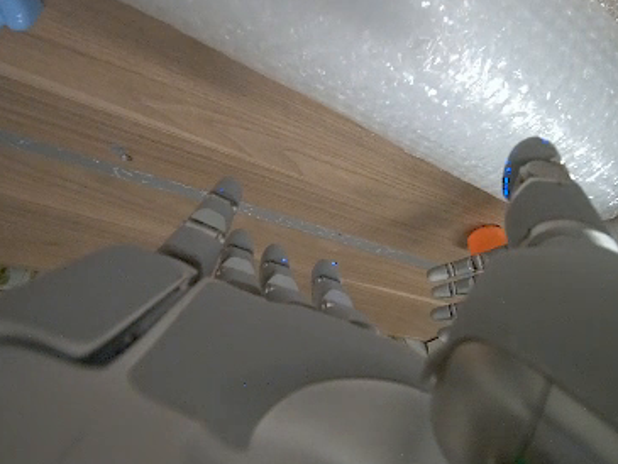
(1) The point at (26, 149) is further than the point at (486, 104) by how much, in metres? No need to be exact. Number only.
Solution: 0.19
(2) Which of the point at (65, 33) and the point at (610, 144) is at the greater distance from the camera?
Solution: point at (65, 33)
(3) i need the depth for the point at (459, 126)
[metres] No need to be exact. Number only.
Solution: 0.19
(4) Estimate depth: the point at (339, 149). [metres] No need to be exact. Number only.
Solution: 0.37
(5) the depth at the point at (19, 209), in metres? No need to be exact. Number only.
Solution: 0.45
